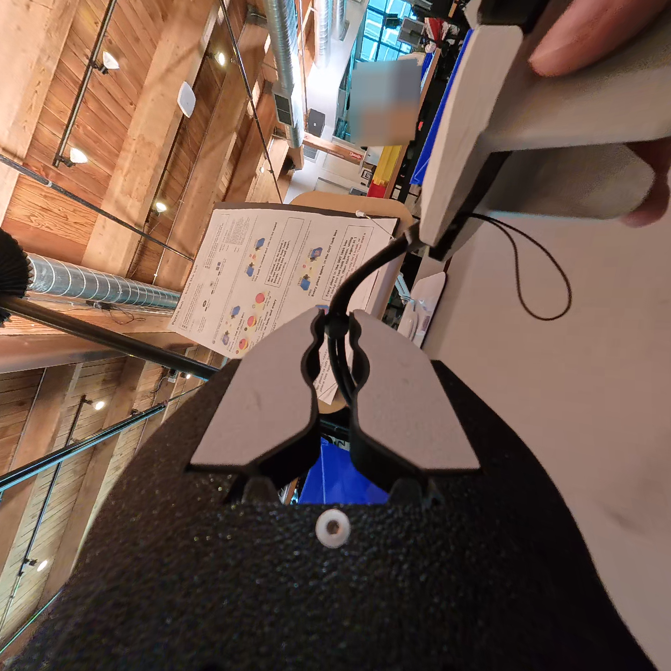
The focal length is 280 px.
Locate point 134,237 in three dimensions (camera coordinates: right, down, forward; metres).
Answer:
(-2.182, -1.060, 3.054)

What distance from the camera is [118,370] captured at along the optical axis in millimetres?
4125

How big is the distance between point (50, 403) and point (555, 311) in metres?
4.297

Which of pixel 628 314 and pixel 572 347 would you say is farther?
pixel 572 347

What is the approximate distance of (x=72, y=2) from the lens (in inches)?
71.60

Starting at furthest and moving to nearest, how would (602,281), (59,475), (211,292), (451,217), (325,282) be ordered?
(59,475), (211,292), (325,282), (602,281), (451,217)

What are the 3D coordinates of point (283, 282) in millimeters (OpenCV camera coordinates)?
(-87, -89, 477)

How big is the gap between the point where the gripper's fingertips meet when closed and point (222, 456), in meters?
0.091

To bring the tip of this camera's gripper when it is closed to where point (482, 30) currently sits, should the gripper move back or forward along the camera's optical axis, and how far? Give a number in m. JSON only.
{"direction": "back", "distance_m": 0.068}

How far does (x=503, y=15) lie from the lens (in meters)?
0.072

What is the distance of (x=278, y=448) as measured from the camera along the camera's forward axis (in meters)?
0.066

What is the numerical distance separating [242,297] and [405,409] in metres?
0.485

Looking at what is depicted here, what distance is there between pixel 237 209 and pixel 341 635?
0.649 metres

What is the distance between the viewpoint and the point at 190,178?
4.194 metres

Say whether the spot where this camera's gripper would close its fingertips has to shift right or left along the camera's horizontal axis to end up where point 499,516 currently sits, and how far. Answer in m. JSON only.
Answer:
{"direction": "right", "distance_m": 0.032}

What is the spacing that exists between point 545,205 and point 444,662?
0.132 m

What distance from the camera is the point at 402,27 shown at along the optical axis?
3.734 m

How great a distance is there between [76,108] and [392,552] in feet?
12.065

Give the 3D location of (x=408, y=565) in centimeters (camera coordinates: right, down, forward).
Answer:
(1.2, 3.7, 4.5)

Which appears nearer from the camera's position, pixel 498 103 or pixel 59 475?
pixel 498 103

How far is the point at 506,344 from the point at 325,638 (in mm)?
261

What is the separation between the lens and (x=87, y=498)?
4.221m

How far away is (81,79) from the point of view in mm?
2384

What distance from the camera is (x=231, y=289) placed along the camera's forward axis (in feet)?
1.741

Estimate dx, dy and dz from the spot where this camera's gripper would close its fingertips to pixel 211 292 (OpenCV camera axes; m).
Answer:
(-0.246, -0.075, 0.418)

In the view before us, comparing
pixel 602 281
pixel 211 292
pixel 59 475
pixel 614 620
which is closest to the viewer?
pixel 614 620
